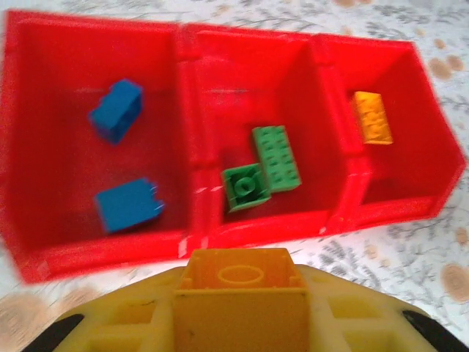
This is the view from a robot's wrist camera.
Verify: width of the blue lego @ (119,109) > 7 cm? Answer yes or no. no
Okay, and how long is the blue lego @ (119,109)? 5.4 cm
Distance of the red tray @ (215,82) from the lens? 29.2 cm
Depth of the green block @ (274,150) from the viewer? 27.4 cm
